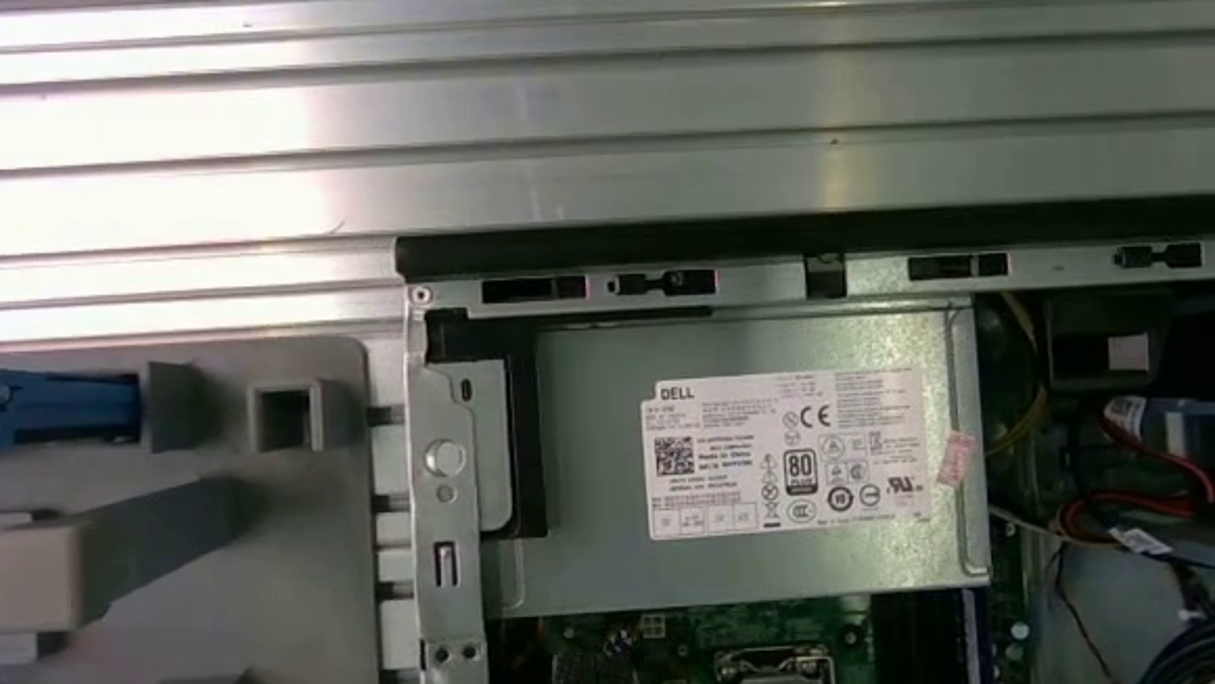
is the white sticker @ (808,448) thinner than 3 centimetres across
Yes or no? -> No.
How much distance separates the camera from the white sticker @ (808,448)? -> 224 millimetres.
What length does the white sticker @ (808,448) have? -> 77 millimetres.
